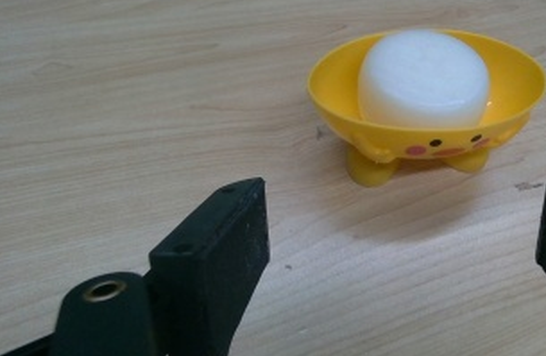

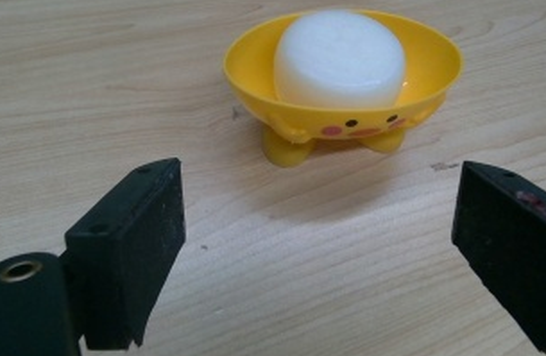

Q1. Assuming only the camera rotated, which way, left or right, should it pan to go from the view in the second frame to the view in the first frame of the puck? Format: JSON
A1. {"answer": "left"}

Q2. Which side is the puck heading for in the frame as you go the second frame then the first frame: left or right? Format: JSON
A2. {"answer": "right"}

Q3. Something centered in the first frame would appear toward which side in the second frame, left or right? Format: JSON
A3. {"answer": "left"}

